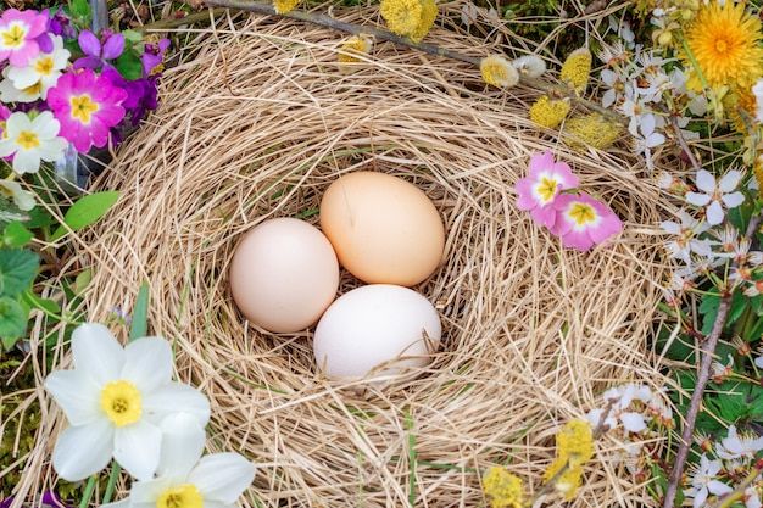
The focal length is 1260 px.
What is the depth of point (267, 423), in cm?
53.7
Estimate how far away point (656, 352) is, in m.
0.557
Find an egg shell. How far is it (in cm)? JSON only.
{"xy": [376, 331], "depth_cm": 55.6}
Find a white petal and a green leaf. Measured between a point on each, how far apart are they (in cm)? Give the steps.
White petal: pixel (222, 476), depth ≈ 48.6 cm
Green leaf: pixel (85, 212), depth ≈ 53.2 cm
Offset in the image plane ≈ 12.2 cm
Depth offset = 53.2 - 48.6 = 4.6 cm
Total distance = sqrt(offset in the image plane^2 + depth offset^2) = sqrt(12.2^2 + 4.6^2) = 13.0 cm
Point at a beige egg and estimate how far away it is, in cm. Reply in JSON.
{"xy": [383, 228], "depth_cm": 56.8}
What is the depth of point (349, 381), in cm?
55.7
